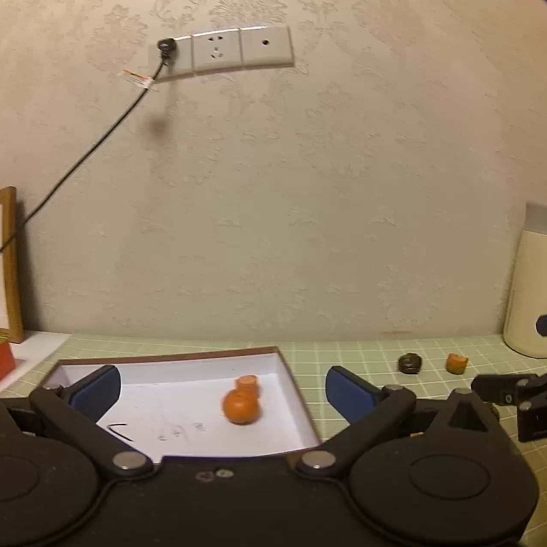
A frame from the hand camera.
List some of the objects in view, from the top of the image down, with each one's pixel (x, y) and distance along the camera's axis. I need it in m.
- white wall socket: [261, 45], 0.437 m
- black power plug: [167, 46], 0.439 m
- white wall socket: [219, 49], 0.449 m
- white wall socket: [181, 64], 0.468 m
- dark brown round object: [408, 363], 0.412 m
- small orange-brown object: [455, 364], 0.384 m
- small orange-brown object: [248, 383], 0.395 m
- small orange-brown object: [239, 406], 0.342 m

